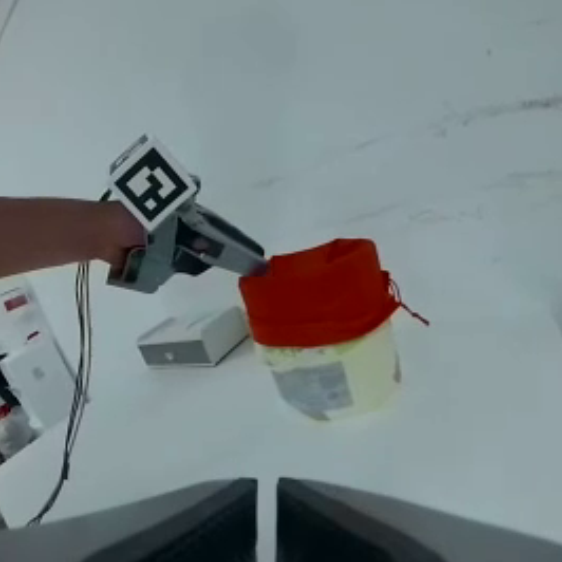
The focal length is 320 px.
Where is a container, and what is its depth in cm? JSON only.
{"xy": [320, 307], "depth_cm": 32.5}
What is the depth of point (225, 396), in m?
0.523
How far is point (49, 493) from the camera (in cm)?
39.4
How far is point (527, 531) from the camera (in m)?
0.169
